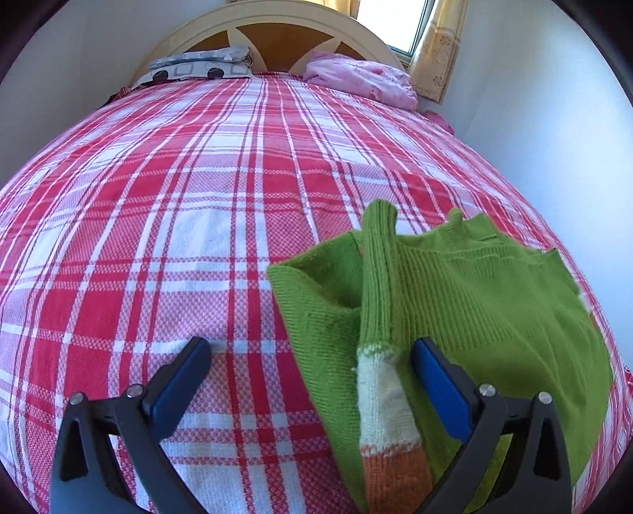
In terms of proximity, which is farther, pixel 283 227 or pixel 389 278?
pixel 283 227

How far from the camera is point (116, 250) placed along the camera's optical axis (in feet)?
0.413

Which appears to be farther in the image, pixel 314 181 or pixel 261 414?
pixel 314 181

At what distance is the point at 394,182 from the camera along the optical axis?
0.823 feet

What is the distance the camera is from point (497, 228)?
210mm

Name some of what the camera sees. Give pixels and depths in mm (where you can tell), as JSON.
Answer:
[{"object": "headboard", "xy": [276, 23]}, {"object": "patterned pillow", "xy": [197, 67]}, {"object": "small green sweater", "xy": [467, 300], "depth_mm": 128}, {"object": "red plaid bedspread", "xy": [178, 221], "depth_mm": 153}]

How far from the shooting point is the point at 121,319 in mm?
101

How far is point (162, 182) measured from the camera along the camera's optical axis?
177 millimetres

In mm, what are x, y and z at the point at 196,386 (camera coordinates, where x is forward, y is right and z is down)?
(85, -47, 49)

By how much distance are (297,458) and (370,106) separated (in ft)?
2.972

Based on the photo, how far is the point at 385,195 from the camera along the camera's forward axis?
0.234m

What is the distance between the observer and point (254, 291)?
132 millimetres

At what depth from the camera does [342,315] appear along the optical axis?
0.095 m

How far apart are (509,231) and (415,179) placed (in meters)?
0.187

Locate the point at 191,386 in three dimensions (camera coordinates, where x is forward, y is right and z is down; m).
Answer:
(0.081, -0.047, 0.047)

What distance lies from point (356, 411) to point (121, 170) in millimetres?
287

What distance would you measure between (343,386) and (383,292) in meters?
0.040

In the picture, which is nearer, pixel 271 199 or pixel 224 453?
pixel 224 453
